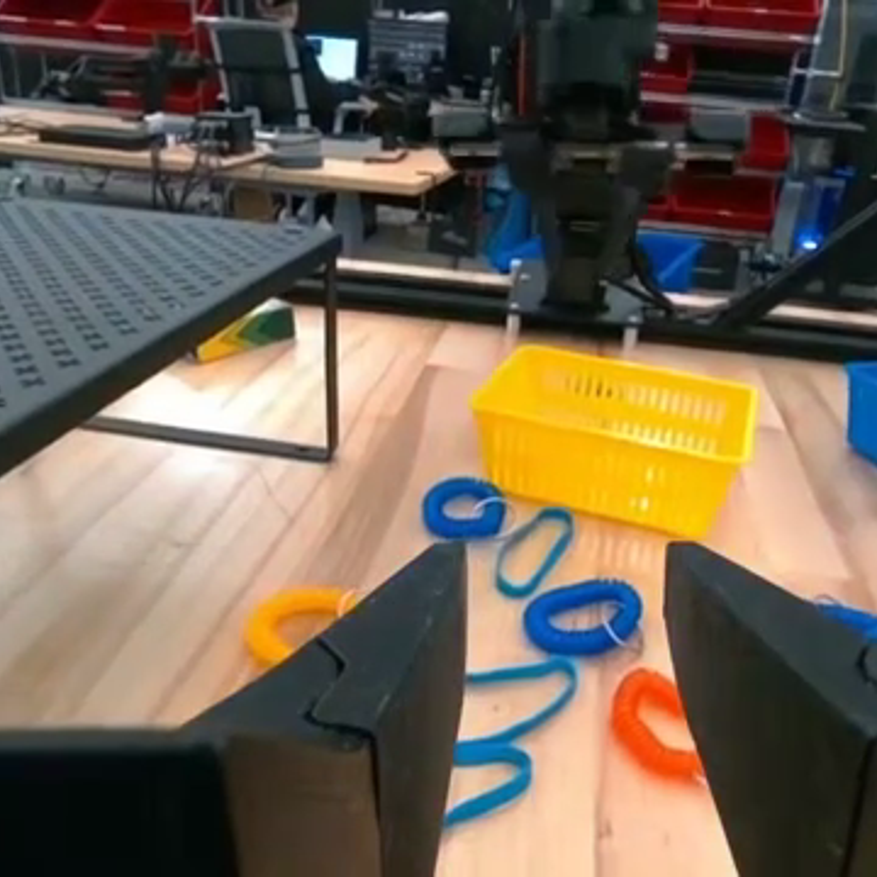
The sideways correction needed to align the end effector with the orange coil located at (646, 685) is 5.0 centimetres right.
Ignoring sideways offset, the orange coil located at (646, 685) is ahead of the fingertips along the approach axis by 17.5 centimetres.
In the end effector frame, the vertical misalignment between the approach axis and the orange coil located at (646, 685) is 14.8 centimetres down.
